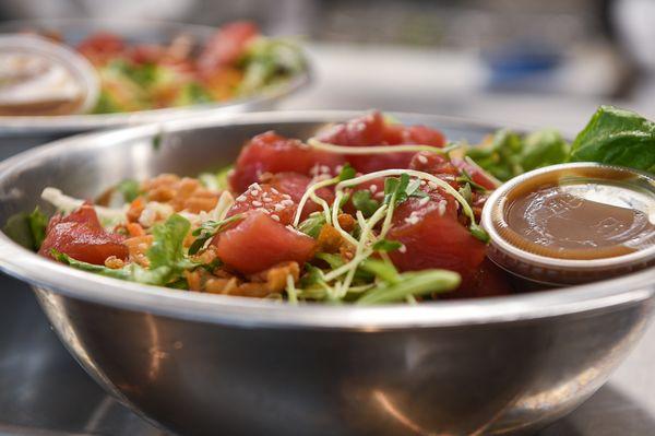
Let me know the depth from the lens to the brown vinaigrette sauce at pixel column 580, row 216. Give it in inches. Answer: Somewhere near 17.5 in.
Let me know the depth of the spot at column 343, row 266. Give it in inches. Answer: Somewhere near 16.8 in.
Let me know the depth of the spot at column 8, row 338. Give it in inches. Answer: Somewhere near 20.9 in.
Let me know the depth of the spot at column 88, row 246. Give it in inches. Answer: Somewhere near 18.5 in.
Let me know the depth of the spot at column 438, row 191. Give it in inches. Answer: Somewhere near 17.7 in.
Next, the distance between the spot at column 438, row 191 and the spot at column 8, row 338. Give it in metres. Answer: That's roughly 0.203 m.
